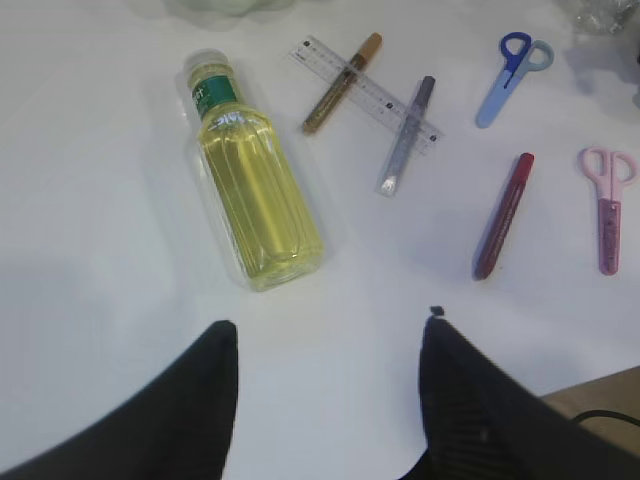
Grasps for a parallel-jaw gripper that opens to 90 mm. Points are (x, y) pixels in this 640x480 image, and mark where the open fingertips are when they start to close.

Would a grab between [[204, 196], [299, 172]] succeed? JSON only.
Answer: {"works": true}

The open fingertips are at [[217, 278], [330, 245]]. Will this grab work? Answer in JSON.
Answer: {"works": false, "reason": "off_balance"}

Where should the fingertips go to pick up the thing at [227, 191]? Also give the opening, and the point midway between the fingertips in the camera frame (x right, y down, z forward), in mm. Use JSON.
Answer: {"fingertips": [[197, 180], [291, 150]], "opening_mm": 81, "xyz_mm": [-62, -48, 404]}

